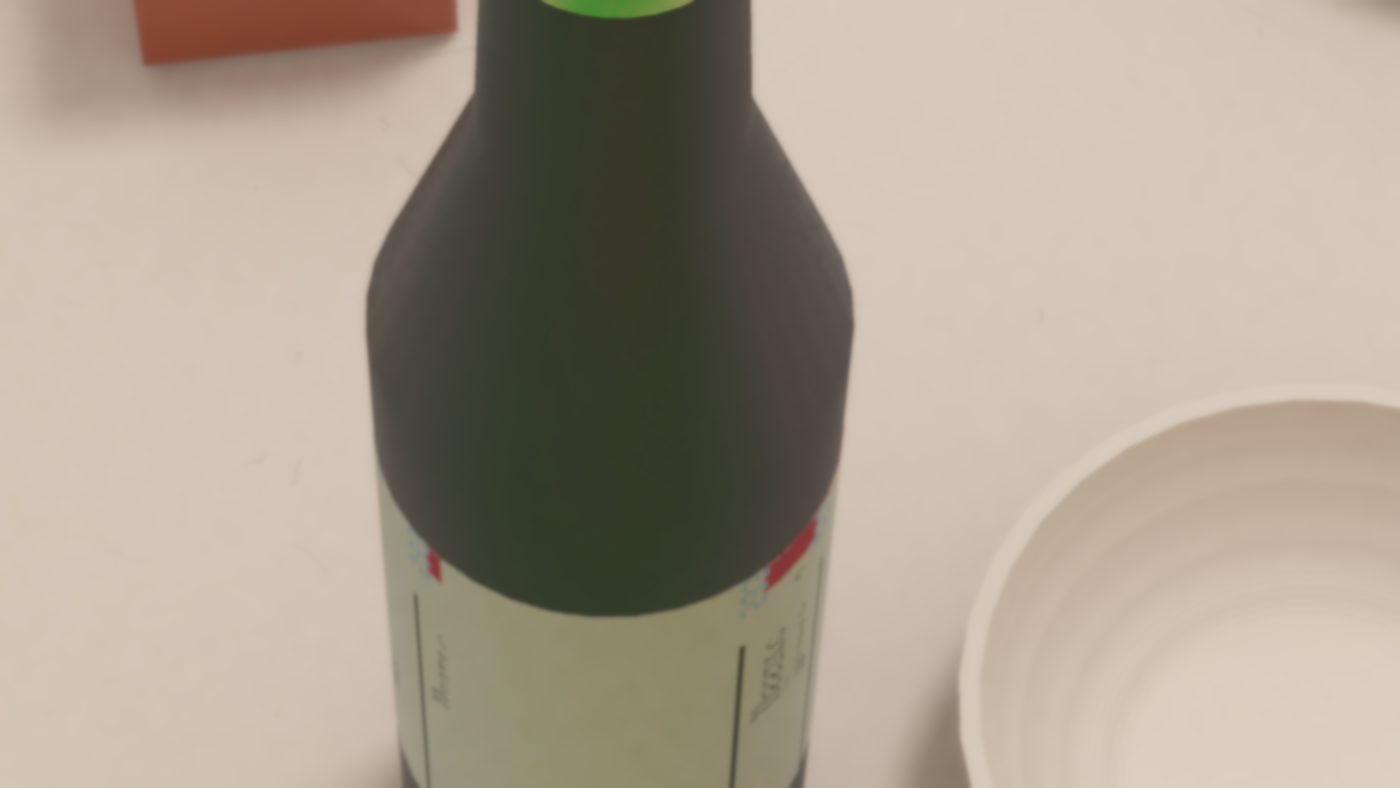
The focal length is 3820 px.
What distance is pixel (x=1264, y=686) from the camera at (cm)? about 59.4cm
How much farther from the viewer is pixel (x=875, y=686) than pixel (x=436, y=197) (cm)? about 15.4cm
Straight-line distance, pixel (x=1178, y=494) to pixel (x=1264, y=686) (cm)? about 3.3cm
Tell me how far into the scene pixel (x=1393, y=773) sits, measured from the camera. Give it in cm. about 58.6cm
